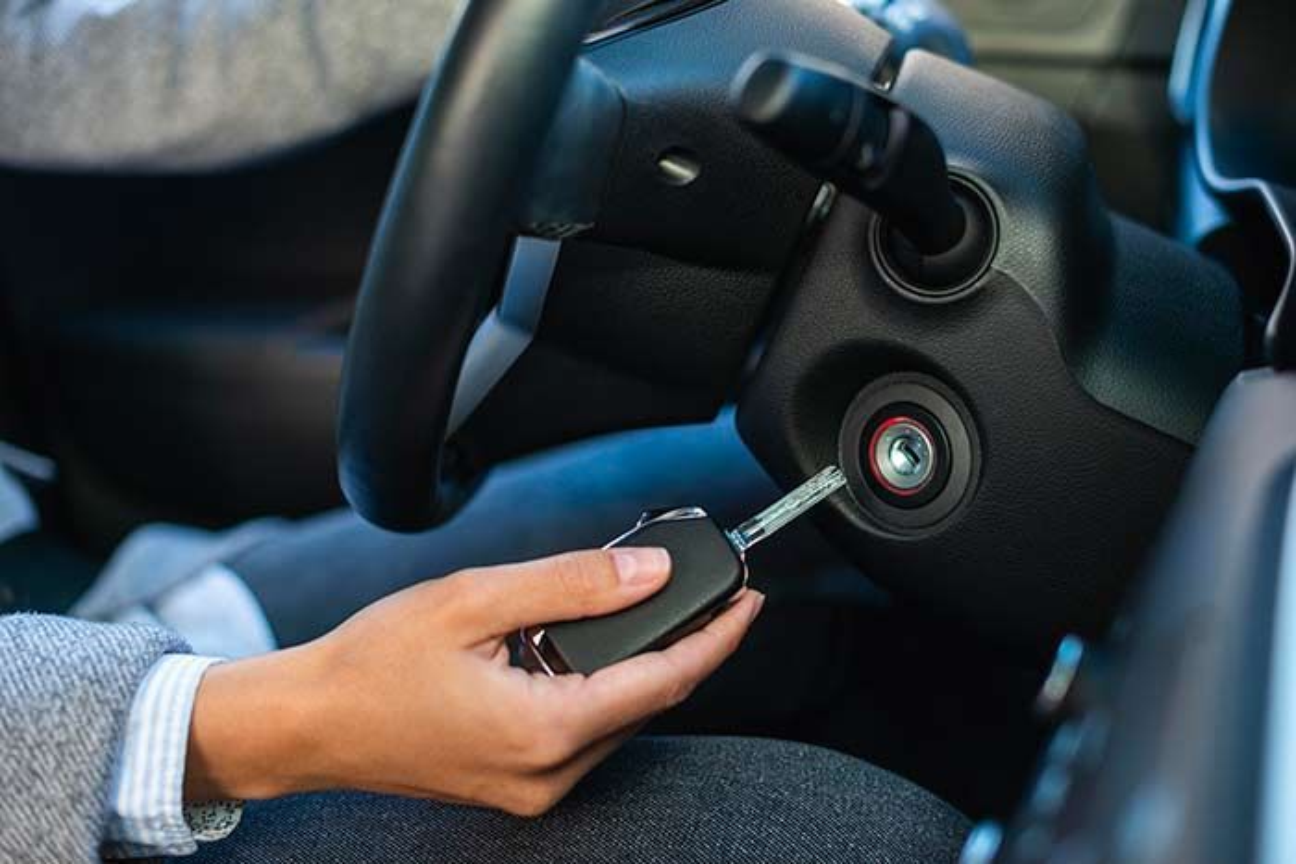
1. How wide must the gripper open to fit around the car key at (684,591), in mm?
roughly 40 millimetres
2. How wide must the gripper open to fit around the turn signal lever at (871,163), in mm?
roughly 32 millimetres
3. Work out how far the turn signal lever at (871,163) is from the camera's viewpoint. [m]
roughly 0.692 metres
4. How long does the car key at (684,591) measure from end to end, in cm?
roughly 12.2 centimetres
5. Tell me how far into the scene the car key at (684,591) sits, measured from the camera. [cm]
roughly 74.5 centimetres
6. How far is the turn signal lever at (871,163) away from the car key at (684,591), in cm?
roughly 15.7 centimetres
